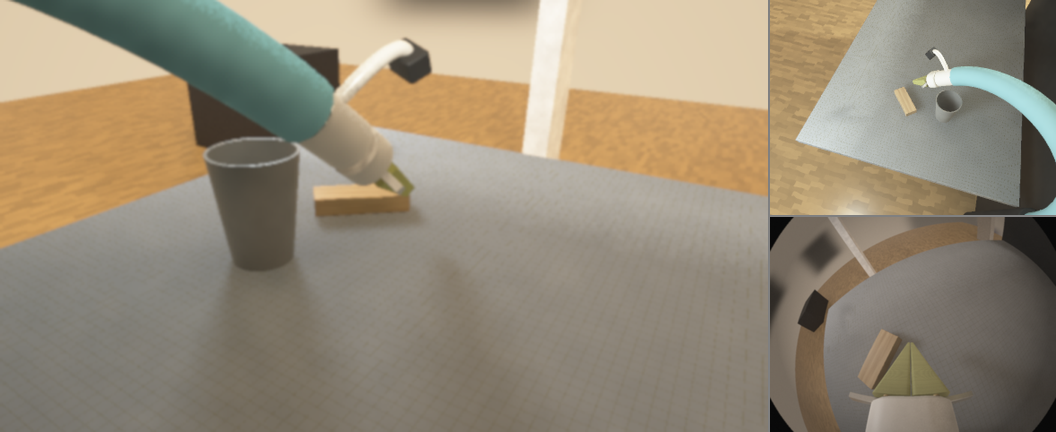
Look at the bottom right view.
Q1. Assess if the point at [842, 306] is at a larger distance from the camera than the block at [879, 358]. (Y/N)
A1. Y.

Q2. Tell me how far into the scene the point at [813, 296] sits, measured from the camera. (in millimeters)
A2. It's about 1365 millimeters away.

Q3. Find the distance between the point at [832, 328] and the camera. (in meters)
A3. The depth is 0.286 meters.

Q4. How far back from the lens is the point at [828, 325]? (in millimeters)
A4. 305 millimeters or so.

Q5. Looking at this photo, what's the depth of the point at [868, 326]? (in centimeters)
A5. It's about 23.7 centimeters away.

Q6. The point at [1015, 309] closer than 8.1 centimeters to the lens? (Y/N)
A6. N.

